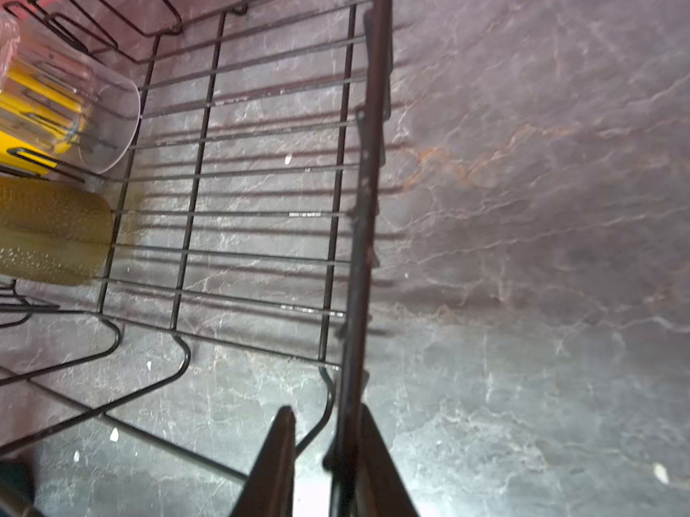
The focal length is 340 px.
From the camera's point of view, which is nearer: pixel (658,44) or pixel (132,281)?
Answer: Out of pixel (658,44) and pixel (132,281), closest to the camera is pixel (658,44).
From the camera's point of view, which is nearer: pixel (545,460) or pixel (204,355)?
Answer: Out of pixel (545,460) and pixel (204,355), closest to the camera is pixel (545,460).
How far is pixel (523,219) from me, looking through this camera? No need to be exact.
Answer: Pixel (523,219) has a depth from the camera of 0.18 meters.
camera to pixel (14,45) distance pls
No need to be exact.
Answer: The distance from the camera to pixel (14,45) is 0.18 meters.
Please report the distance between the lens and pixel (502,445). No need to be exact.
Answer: The distance from the camera to pixel (502,445) is 0.17 meters.
